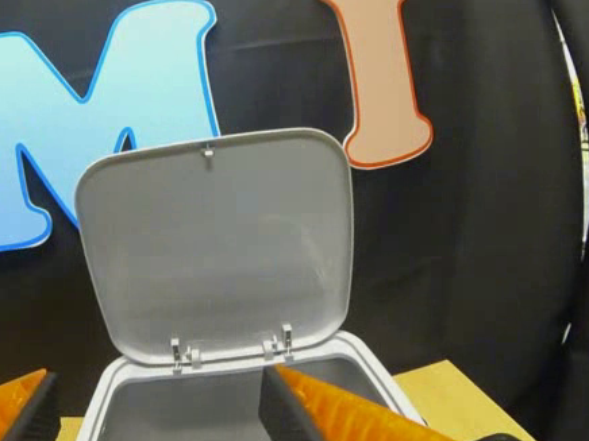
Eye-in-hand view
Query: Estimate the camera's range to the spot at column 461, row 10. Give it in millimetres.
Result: Roughly 521 mm.
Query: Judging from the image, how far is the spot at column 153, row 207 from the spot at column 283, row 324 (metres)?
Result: Roughly 0.141 m.
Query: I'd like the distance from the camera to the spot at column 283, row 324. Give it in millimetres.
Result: Roughly 320 mm.
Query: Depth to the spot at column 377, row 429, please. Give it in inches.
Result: Roughly 4.3 in.
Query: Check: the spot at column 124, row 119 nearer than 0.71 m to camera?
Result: Yes.
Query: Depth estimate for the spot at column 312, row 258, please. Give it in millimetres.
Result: Roughly 303 mm.
